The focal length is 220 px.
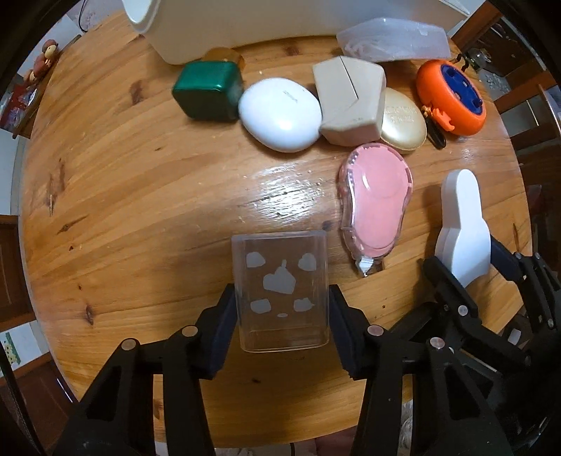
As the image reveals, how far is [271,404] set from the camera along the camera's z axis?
12.8 cm

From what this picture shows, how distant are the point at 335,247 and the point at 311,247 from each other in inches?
1.15

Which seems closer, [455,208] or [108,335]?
[455,208]

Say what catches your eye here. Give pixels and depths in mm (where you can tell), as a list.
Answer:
- clear plastic box [280, 291]
- pink dispenser [375, 200]: 113 mm
- bin [245, 31]

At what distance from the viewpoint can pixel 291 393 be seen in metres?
0.128

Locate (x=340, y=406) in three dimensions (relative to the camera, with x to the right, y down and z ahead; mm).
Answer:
(49, 141, 130)

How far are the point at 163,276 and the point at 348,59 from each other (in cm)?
18.4

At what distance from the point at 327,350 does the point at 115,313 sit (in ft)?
0.531

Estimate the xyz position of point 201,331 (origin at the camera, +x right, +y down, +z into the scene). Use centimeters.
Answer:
(-3.1, 3.8, 7.5)

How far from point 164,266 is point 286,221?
0.275ft

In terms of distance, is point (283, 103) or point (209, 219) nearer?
point (283, 103)

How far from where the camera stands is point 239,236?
10.8 centimetres

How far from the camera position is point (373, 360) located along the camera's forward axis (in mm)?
62

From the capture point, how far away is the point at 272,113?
4.15 inches

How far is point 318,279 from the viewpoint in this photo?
0.106 m

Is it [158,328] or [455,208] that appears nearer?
[455,208]

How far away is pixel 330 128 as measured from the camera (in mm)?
105

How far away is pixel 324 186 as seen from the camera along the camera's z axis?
0.128 meters
